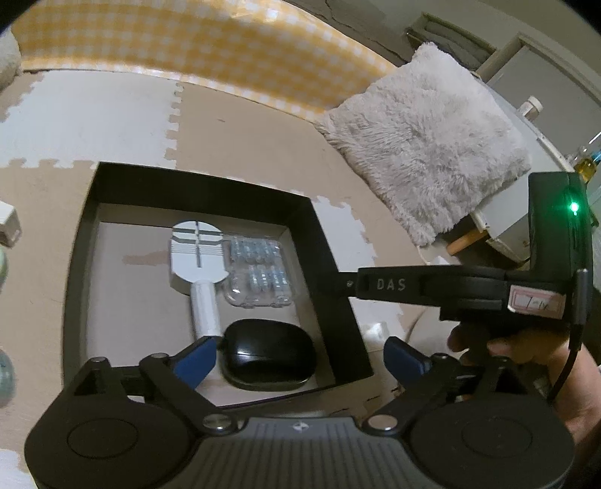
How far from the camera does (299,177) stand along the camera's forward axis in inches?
16.44

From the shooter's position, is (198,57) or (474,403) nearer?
(474,403)

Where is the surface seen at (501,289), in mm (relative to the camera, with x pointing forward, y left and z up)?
(107, -95, -7)

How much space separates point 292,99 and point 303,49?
136 millimetres

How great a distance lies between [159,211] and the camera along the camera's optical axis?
0.224m

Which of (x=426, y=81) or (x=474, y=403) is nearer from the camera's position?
(x=474, y=403)

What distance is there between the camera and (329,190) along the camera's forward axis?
0.442 metres

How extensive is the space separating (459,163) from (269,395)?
496 millimetres

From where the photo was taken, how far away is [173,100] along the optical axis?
365 mm

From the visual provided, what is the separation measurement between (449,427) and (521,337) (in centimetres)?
9.7

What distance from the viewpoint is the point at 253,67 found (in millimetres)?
429

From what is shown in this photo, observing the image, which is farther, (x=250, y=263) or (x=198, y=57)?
(x=198, y=57)

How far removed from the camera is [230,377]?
0.639 ft

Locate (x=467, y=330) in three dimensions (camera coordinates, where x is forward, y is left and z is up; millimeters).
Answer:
(148, -103, -34)

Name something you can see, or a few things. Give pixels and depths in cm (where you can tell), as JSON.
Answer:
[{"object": "black box", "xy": [90, 240], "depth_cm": 17.9}, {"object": "clear plastic case", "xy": [257, 271]}, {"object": "black mouse", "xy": [269, 353], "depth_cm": 20.1}]

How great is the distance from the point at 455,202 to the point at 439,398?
52.3 cm

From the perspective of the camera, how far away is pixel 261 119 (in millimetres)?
469

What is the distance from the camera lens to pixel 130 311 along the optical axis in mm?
186
